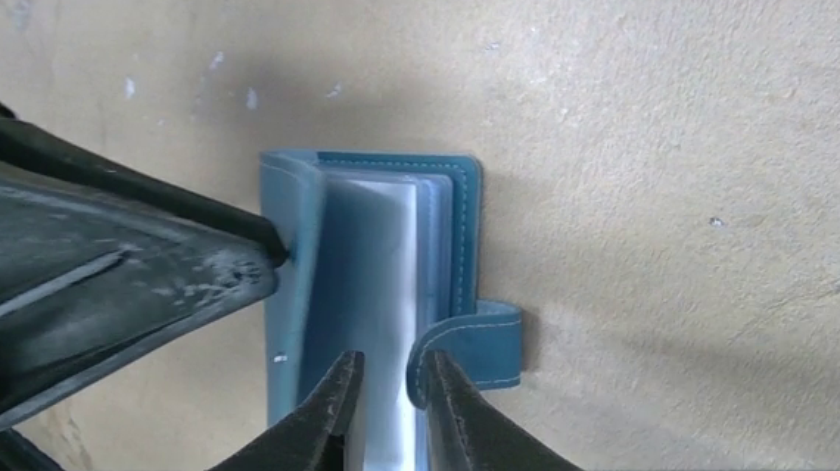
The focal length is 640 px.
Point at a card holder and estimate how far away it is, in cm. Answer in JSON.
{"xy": [348, 305], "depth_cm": 18.5}
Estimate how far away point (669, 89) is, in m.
0.14
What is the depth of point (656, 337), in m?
0.16
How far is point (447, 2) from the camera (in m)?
0.17
